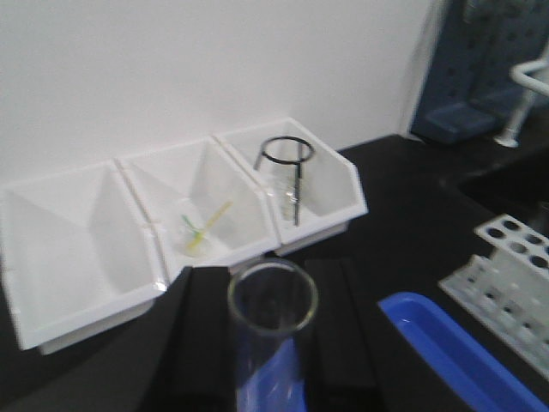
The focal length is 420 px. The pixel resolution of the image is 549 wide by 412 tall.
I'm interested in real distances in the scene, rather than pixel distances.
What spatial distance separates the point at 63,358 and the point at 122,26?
414 mm

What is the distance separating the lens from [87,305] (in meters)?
0.552

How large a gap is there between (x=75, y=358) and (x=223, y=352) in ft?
1.611

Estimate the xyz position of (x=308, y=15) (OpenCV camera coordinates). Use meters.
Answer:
(0.070, -0.278, 0.694)

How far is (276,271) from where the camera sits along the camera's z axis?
104 millimetres

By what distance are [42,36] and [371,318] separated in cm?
55.3

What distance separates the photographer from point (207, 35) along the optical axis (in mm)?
620

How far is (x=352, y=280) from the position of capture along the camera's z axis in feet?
0.342

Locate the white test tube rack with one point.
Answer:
(506,274)

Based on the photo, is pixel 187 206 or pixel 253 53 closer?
pixel 253 53

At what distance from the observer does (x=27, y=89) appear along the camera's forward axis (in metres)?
0.533

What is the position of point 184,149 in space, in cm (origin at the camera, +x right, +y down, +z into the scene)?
(-13.3, -6.0, 69.1)

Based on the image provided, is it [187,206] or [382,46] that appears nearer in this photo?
[187,206]

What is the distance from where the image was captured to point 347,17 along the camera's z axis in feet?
2.421

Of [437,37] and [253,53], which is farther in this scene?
[437,37]

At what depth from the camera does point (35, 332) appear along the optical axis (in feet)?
1.475

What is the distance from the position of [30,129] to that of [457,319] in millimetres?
617

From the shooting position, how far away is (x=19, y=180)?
0.586 metres
